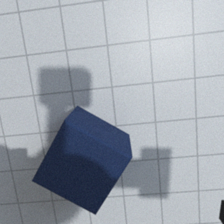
(1) The cube at <84, 160> further away than point <27, 182>?
Solution: Nope
(2) Point <76, 120> further away than point <108, 82>?
Solution: Nope
(3) Point <116, 8> further away than point <36, 192>?
Solution: Nope
(4) Estimate the real-world distance between point <108, 82> and the cube at <84, 160>.
Solution: About 6.5 cm
(5) Can you estimate how far point <2, 100> is from point <116, 8>?
Solution: About 11.2 cm
